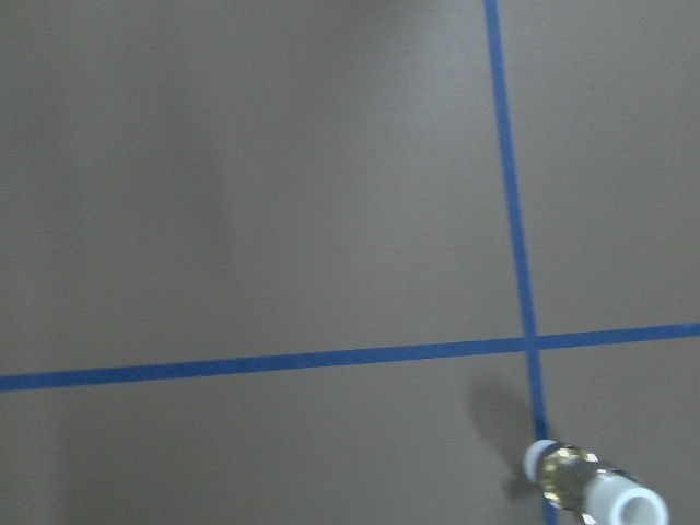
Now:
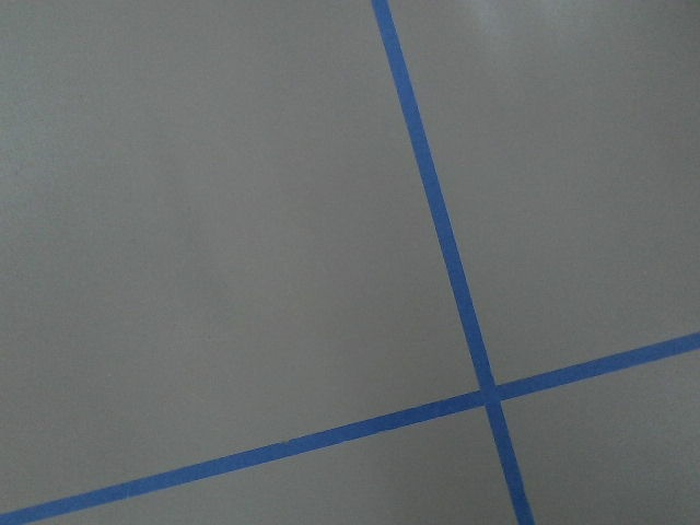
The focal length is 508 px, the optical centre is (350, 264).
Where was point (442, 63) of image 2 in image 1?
out of view
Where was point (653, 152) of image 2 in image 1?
[171, 193]
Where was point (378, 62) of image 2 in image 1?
out of view
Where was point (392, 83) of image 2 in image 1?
out of view
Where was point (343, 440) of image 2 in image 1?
out of view
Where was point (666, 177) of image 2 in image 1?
[177, 218]
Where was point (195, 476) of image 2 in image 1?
out of view
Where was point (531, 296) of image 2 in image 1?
[20, 302]
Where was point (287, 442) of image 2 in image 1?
out of view
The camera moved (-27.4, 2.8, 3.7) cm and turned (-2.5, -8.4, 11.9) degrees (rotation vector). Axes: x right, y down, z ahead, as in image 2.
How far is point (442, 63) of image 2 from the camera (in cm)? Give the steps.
Match in image 1: out of view, so can't triangulate
Depth ≈ 33.1 cm
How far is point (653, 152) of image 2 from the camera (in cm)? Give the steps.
Match in image 1: (171, 193)
Lens distortion: small
With the camera's turn undone = (171, 193) rotated by (2.5, 8.4, -11.9) degrees = (237, 203)
Parallax in x = 237 - 653 = -416 px
Pixels from centre = 237 - 350 = -113 px
Depth = (focal length × move right - pixels from centre × move ahead) / parallax = (508 × (-27.4) - (-113) × 3.7) / (-416) = (-13919.2 - (-418.1)) / (-416) = -13501.1 / (-416) = 32.5 cm
